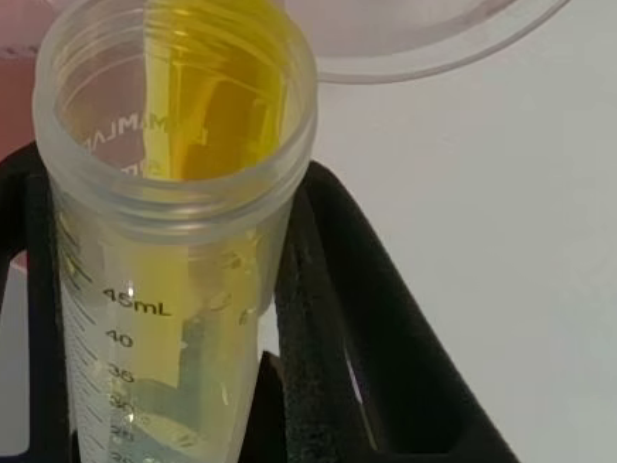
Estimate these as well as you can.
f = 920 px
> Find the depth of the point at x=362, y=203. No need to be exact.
31cm
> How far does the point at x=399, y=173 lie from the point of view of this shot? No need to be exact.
29cm
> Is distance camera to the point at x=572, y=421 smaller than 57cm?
Yes
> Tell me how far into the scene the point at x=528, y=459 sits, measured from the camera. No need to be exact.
37cm
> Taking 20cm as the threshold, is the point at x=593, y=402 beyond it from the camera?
Yes
